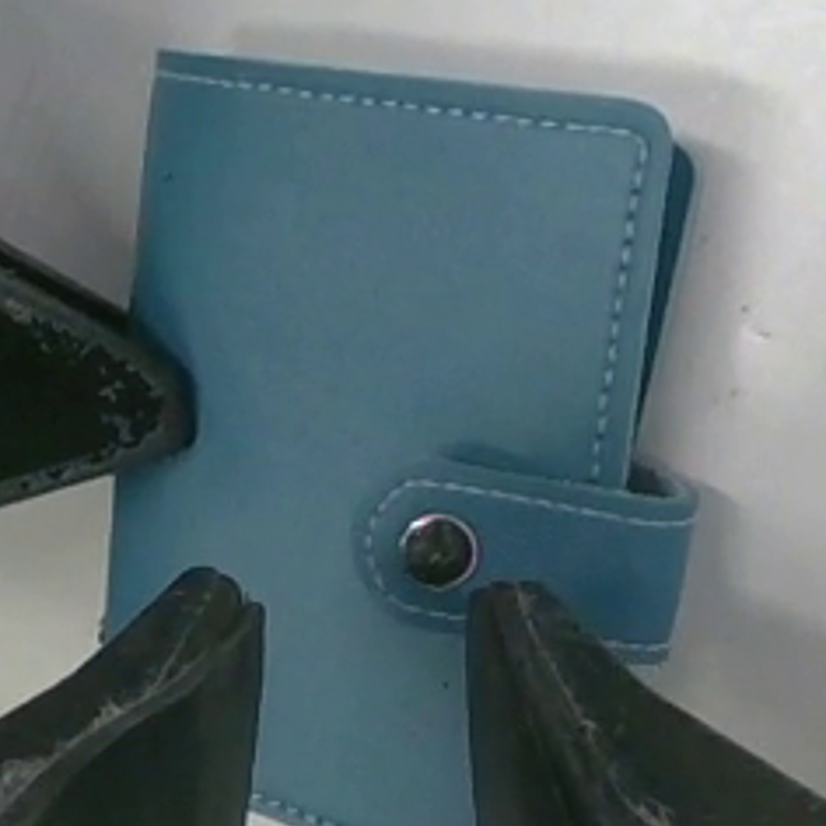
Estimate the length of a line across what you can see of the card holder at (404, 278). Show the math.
Real size: about 7.1 cm
Edge pixels: (179, 457), (695, 504)
Size in pixels = sqrt((695 - 179)^2 + (504 - 457)^2) = 518 px
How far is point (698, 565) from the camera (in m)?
0.180
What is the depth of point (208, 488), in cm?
18.9
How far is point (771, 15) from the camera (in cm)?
16.4
